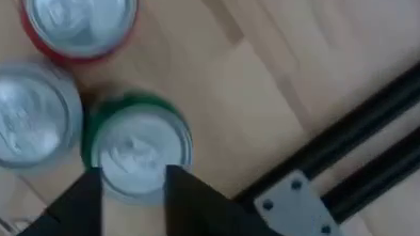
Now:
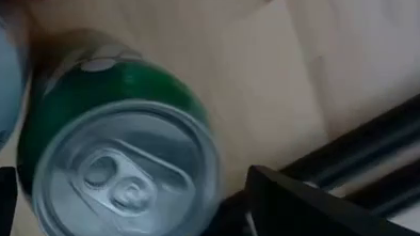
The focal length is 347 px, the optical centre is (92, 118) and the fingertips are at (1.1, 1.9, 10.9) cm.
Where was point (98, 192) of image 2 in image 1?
[126, 159]
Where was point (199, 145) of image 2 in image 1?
[178, 131]
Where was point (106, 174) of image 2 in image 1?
[128, 148]
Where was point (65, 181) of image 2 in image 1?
[108, 156]
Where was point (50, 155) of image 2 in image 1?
[98, 143]
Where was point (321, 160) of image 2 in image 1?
[305, 151]
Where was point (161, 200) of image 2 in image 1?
[160, 158]
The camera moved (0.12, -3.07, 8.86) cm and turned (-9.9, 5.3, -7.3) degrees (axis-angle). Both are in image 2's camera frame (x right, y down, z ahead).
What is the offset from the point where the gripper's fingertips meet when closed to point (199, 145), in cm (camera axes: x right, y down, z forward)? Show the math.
Same point in image 1: (178, 131)
Lens distortion: small
With the camera's turn undone = (178, 131) rotated by (9.9, -5.3, 7.3) degrees = (147, 80)
Disparity in y = 80 - 145 = -65 px
Pixels from centre = 80 - 118 = -38 px
Depth = (focal length × move down - pixels from centre × move ahead) / disparity = (347 × (-3.07) - (-38) × 8.86) / (-65) = (-1065.29 - (-336.68)) / (-65) = -728.61 / (-65) = 11.2 cm
Right of the camera = (x - centre x) × depth / focal length = (199 - 92) × 11.2 / 347 = 3.5 cm
Down from the camera = (y - centre y) × depth / focal length = (145 - 118) × 11.2 / 347 = 0.9 cm
From the fingertips = (right, down, depth) - fingertips = (3.5, 0.9, 11.2) - (1.1, 1.9, 10.9) = (2.4, -1.0, 0.3) cm
Between the fingers? maybe
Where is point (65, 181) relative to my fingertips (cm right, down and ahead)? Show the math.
Same point in image 1: (108, 156)
Lens distortion: small
With the camera's turn undone = (108, 156) rotated by (9.9, -5.3, 7.3) degrees = (75, 96)
Disparity in y = 96 - 181 = -85 px
Pixels from centre = 96 - 118 = -22 px
Depth = (focal length × move down - pixels from centre × move ahead) / disparity = (347 × (-3.07) - (-22) × 8.86) / (-85) = (-1065.29 - (-194.92)) / (-85) = -870.37 / (-85) = 10.2 cm
Right of the camera = (x - centre x) × depth / focal length = (65 - 92) × 10.2 / 347 = -0.8 cm
Down from the camera = (y - centre y) × depth / focal length = (181 - 118) × 10.2 / 347 = 1.9 cm
From the fingertips = (right, down, depth) - fingertips = (-0.8, 1.9, 10.2) - (1.1, 1.9, 10.9) = (-1.9, 0.0, -0.7) cm
Between the fingers? yes
